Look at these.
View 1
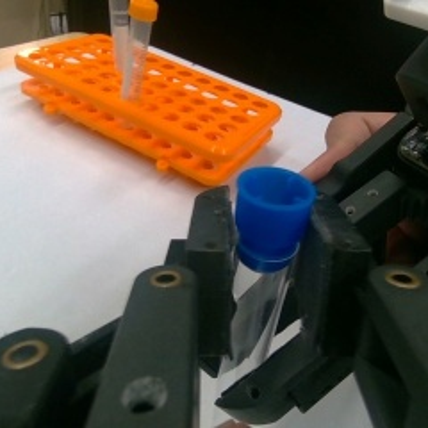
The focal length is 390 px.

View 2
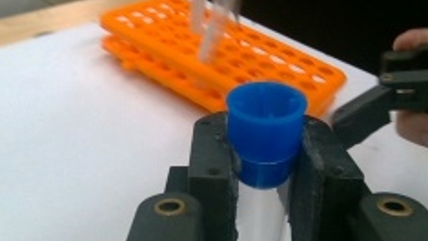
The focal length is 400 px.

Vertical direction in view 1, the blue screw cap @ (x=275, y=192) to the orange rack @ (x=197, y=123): up.
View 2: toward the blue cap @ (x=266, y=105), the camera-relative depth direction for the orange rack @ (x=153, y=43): closer
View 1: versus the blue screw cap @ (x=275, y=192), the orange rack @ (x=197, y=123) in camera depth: farther
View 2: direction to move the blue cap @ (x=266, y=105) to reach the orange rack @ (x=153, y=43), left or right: left
